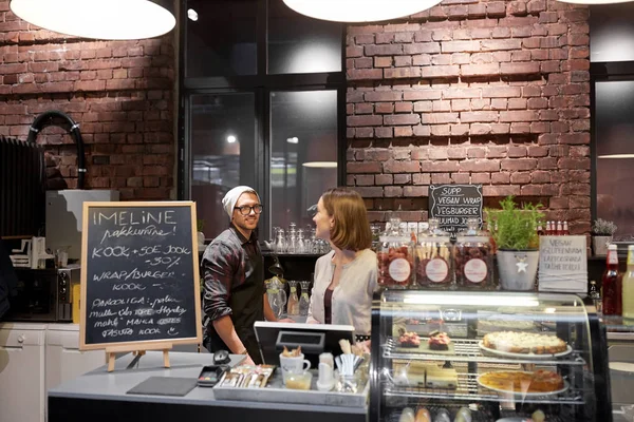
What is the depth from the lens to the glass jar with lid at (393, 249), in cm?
218.6
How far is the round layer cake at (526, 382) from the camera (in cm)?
213.5
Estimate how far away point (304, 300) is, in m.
4.094
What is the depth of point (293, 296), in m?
4.133
